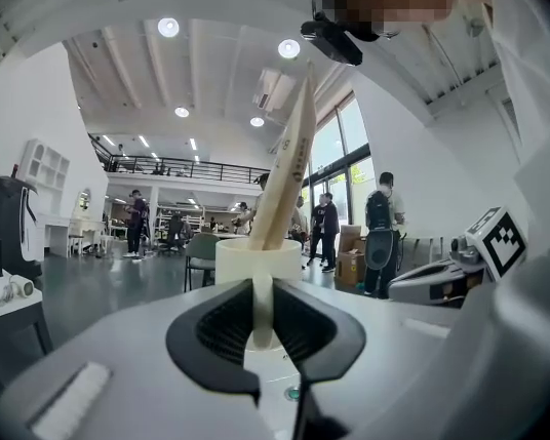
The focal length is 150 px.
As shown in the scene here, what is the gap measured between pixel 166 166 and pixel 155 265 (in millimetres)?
4639

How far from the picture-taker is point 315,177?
5105 millimetres

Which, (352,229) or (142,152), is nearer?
(352,229)

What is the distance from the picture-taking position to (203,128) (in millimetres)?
5931

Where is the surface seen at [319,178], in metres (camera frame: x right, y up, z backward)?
(1.489, 1.339, -4.911)

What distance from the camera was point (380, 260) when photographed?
1866 millimetres

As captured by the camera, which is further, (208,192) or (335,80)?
(208,192)

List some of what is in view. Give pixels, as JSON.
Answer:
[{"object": "cream cup", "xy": [258, 257]}]

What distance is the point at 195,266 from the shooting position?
161.2 cm

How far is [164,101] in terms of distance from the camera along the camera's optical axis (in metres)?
4.539

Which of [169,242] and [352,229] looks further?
[169,242]

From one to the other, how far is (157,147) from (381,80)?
9340mm

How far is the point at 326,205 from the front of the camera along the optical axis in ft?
12.231

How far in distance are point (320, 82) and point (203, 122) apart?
528.0cm

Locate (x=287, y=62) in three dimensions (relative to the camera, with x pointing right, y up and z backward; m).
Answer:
(0.521, 5.023, -3.499)

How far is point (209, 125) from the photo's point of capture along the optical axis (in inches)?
236.44

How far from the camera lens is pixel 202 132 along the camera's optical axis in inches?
234.42

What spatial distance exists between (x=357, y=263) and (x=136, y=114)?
9.542 metres
